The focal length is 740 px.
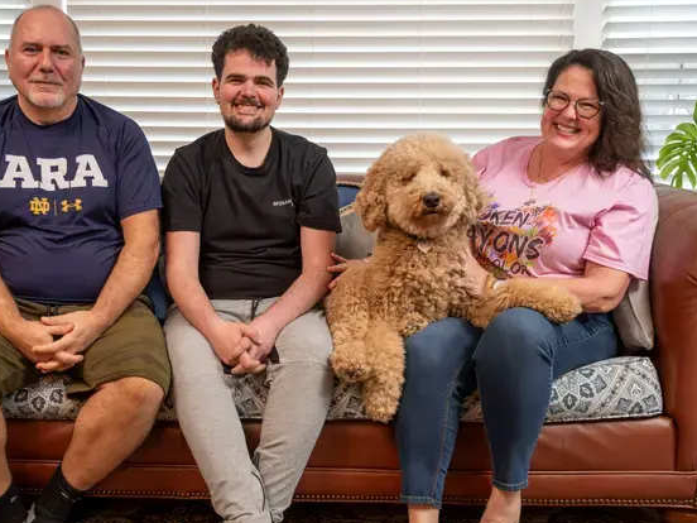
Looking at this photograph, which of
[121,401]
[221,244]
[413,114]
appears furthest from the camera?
[413,114]

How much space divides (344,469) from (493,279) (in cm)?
59

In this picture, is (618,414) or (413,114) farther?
(413,114)

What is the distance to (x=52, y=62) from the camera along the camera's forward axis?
1.84 meters

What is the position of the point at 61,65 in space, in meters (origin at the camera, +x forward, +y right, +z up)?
(1.85, -0.72, 0.49)

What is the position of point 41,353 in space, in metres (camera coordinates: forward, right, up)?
(1.68, -0.71, -0.21)

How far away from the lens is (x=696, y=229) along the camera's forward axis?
5.82 ft

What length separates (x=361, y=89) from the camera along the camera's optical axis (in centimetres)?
281

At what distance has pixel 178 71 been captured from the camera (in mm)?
2806

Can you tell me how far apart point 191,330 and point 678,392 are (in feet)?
3.85

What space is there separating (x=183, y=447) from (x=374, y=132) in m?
1.51

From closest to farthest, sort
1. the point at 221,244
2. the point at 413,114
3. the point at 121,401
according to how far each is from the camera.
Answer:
the point at 121,401
the point at 221,244
the point at 413,114

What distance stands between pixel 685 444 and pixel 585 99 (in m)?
0.86

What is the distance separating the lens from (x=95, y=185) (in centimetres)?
185

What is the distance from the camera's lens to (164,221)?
1906 mm

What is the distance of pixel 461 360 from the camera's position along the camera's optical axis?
1679 mm

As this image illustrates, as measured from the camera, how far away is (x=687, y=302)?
1743mm

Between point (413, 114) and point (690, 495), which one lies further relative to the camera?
point (413, 114)

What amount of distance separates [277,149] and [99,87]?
47.5 inches

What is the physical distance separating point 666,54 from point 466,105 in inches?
29.4

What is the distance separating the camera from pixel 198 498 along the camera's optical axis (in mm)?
1785

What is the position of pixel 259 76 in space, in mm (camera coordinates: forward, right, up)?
(1818, -217, 450)

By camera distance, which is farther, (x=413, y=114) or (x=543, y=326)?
(x=413, y=114)
